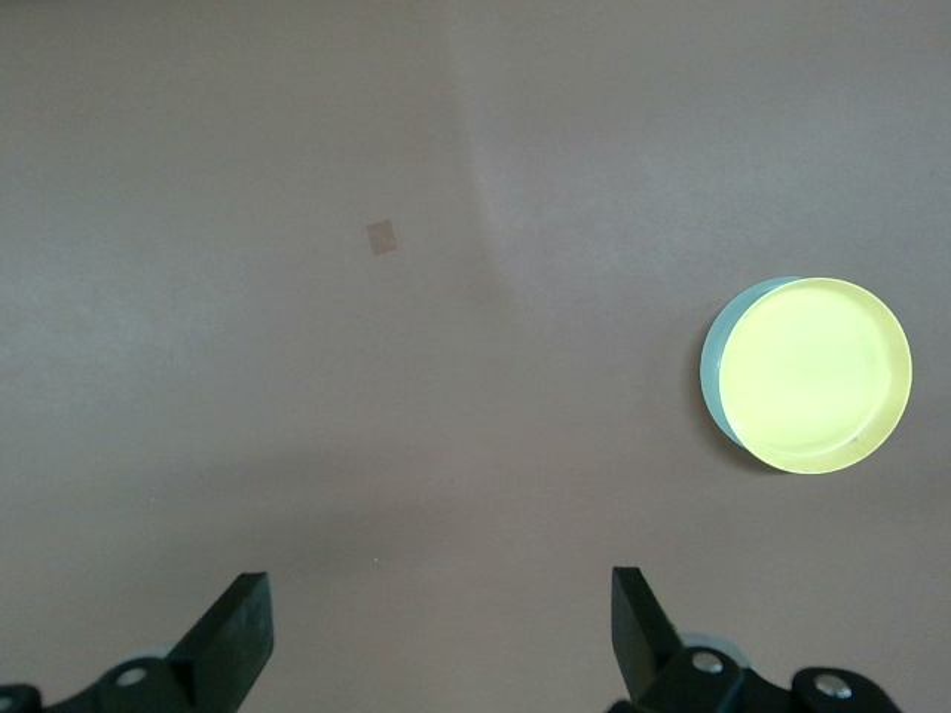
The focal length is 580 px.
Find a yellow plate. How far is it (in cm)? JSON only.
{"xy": [818, 357], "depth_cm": 55.6}
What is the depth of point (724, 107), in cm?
55.1
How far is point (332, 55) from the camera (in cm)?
54.0
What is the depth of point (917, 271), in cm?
56.6
